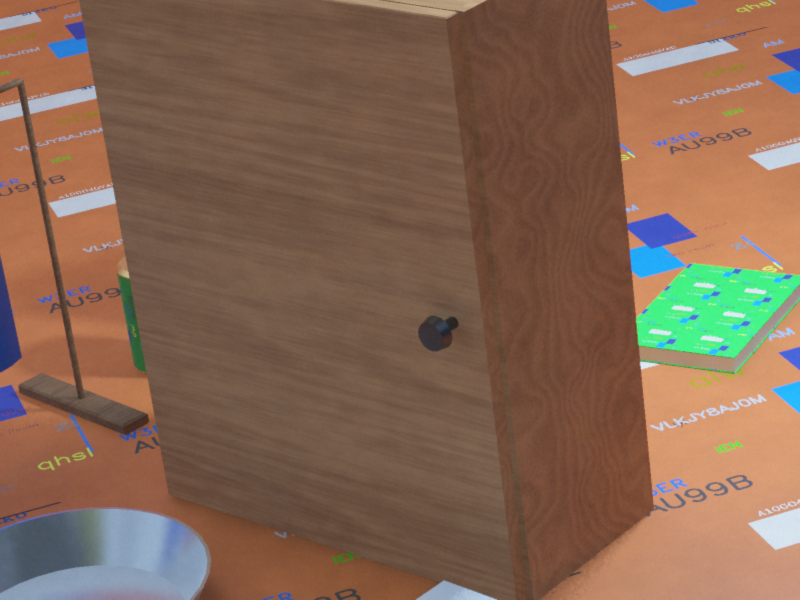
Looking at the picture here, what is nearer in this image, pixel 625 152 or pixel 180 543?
pixel 180 543

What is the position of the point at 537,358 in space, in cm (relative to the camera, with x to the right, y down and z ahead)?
(10.6, 4.5, 204.5)

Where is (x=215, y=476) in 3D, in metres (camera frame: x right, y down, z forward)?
(-0.159, 0.152, 2.281)

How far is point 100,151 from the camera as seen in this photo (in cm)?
313.2

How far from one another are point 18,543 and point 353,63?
1.781 feet

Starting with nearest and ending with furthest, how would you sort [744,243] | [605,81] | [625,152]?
[605,81] → [744,243] → [625,152]

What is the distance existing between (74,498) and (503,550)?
1.519 feet

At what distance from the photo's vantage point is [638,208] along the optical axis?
9.141 feet

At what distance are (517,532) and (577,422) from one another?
0.101 m

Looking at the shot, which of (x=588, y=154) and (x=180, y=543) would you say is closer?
(x=588, y=154)

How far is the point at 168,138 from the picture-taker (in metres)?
2.141

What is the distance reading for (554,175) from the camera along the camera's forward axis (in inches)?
79.41

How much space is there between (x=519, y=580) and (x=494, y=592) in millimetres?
27

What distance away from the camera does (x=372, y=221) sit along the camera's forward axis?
2024mm

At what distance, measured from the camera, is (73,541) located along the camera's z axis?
88.12 inches

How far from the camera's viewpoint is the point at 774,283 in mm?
2541

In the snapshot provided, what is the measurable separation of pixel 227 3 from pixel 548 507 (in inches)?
18.42

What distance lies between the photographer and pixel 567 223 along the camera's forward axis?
6.699 ft

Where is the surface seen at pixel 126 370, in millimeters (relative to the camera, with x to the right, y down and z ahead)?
(-266, 69, 2582)

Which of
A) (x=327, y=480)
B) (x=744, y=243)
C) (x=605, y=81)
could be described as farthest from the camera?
(x=744, y=243)

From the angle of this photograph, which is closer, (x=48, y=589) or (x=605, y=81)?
(x=605, y=81)

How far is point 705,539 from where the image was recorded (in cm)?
216.0

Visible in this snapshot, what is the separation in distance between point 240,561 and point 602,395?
1.122 ft
